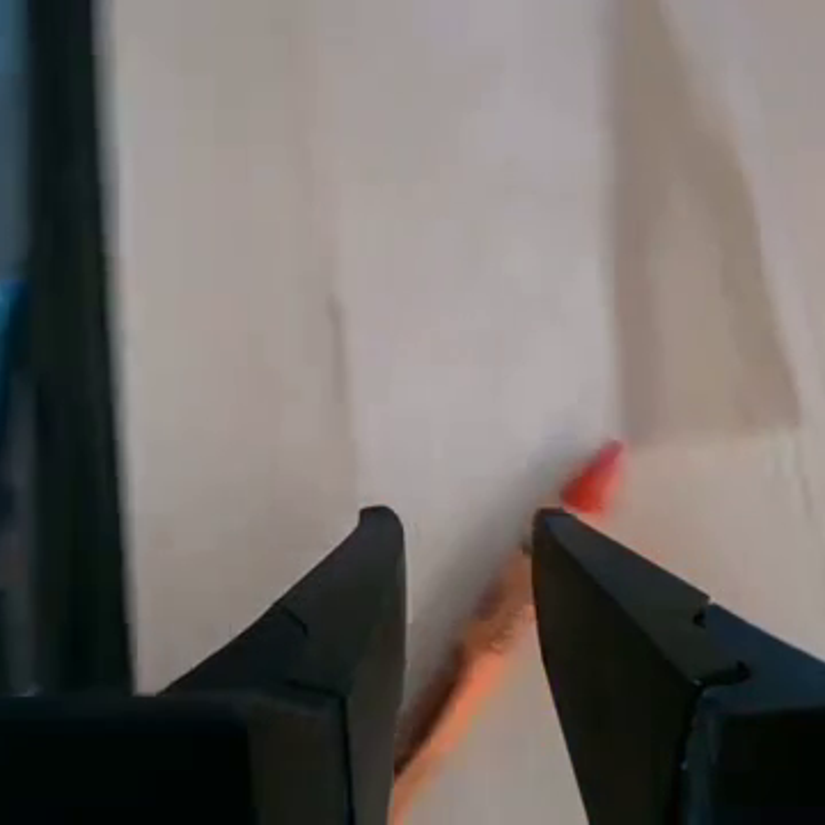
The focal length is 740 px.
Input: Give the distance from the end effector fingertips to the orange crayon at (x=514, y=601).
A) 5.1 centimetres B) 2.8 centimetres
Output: B)
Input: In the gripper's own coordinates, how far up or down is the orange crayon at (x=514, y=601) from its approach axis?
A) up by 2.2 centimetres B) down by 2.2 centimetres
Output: B)
